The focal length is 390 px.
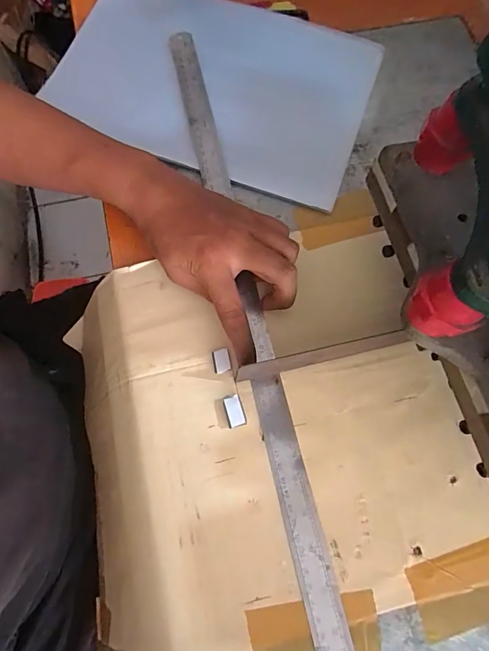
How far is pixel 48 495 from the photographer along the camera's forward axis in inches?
12.15

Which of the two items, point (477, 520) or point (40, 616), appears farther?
point (40, 616)

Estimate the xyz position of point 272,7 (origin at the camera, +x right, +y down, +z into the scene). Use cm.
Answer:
(3.3, -38.1, 47.0)

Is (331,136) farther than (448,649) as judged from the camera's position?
Yes

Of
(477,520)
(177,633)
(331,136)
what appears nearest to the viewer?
(177,633)

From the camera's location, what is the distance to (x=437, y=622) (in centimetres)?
27.5

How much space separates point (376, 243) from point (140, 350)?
0.772 feet

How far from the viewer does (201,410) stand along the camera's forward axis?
0.311 metres

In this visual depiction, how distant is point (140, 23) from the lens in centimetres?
44.5

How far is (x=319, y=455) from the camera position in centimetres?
30.6

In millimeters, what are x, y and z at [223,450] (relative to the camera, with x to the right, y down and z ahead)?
(-16, 97, 302)

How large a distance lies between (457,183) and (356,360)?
0.149 m

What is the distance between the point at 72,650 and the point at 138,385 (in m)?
0.282

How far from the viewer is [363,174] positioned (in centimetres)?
39.8

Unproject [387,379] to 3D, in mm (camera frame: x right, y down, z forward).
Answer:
(118, 45, 328)

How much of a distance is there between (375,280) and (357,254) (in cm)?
2.9

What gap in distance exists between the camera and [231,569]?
27.7 centimetres

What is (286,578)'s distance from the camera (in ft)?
0.909

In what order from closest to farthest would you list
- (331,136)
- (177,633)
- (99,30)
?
(177,633)
(331,136)
(99,30)

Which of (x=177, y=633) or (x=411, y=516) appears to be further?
(x=411, y=516)

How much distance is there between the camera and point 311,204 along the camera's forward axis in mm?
376

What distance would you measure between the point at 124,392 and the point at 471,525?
0.938 ft

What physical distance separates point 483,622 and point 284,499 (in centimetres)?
15.8
